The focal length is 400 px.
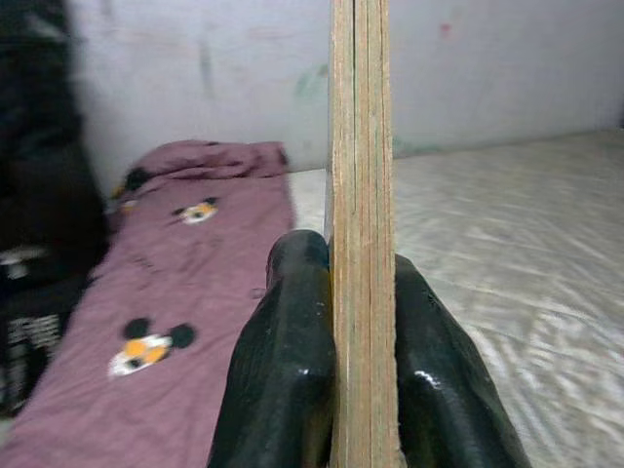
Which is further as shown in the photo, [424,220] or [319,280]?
[424,220]

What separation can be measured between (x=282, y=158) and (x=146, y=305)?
626 mm

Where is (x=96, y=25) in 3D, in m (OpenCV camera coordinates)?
(-0.586, -0.555, 1.062)

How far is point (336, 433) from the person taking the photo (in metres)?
0.07

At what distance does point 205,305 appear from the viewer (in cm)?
72.1

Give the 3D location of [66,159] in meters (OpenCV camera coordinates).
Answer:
(-0.649, -0.192, 1.037)

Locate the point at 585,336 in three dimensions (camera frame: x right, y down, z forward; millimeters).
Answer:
(415, 160, 604)

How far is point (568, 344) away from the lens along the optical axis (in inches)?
23.39

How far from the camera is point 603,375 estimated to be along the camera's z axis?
0.54m

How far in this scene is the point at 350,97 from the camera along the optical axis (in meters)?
0.08

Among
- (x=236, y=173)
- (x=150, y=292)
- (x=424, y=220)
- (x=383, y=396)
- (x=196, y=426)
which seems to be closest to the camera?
(x=383, y=396)

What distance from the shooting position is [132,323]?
70.3 cm

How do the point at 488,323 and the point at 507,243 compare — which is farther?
the point at 507,243

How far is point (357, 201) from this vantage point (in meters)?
0.07

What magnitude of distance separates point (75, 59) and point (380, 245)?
131.1 cm

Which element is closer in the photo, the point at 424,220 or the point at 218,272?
the point at 218,272

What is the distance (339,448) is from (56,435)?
0.62 metres

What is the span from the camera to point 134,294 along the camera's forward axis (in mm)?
770

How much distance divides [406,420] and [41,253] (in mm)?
1133

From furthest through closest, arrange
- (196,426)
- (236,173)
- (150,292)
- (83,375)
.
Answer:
(236,173), (150,292), (83,375), (196,426)

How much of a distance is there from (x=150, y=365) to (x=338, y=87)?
0.64 m

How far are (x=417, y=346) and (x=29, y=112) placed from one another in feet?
3.38

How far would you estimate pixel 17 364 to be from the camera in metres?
0.95
